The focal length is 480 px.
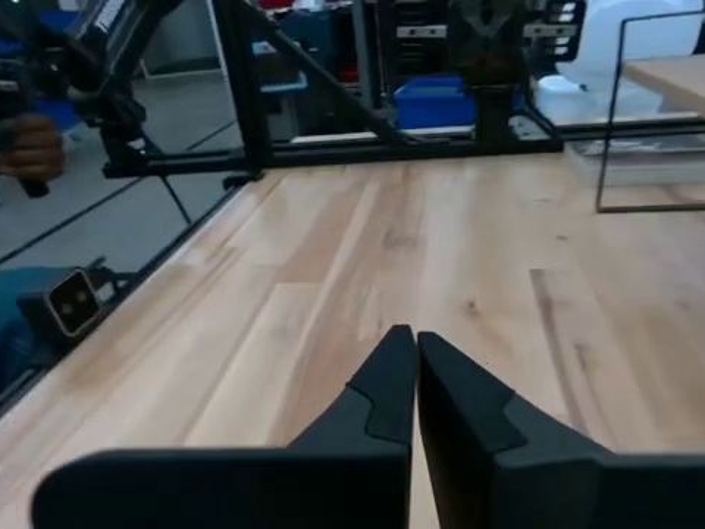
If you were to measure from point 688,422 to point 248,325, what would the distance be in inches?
11.93

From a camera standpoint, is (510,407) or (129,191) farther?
(129,191)

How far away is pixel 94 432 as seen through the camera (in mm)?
306

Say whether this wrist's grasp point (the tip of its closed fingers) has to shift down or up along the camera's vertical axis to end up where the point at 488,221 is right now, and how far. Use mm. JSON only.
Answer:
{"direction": "up", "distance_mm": 65}

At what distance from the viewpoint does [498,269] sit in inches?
16.35

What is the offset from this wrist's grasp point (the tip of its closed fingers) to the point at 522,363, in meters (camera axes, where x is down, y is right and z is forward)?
(0.046, 0.097, 0.200)

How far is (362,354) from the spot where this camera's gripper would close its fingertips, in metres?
0.235

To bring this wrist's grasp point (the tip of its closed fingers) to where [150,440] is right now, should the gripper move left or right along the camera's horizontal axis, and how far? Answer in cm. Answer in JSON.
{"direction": "left", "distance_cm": 13.8}

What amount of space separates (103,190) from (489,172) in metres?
3.463

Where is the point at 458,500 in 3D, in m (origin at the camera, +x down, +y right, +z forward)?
(0.036, 0.016, 0.071)

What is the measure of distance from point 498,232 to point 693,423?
10.09 inches

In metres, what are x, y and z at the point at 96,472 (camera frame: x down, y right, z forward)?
(0.015, -0.019, 0.036)

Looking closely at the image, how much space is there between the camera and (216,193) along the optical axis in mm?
769

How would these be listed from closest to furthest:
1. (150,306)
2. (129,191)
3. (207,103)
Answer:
(150,306) < (129,191) < (207,103)

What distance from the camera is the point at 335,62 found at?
2.554m

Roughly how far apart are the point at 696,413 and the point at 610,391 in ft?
0.146

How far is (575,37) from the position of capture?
457 millimetres

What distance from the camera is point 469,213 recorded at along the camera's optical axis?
0.525 meters

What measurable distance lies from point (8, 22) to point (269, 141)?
1.198 ft

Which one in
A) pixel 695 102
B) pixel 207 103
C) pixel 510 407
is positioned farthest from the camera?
pixel 207 103

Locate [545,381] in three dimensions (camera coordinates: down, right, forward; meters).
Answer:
(0.073, 0.121, 0.293)

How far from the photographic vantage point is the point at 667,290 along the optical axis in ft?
1.175

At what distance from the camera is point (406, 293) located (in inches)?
15.78

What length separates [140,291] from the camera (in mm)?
460

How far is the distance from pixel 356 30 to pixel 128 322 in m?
2.534

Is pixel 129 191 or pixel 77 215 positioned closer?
pixel 77 215

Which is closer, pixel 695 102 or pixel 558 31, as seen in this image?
pixel 695 102
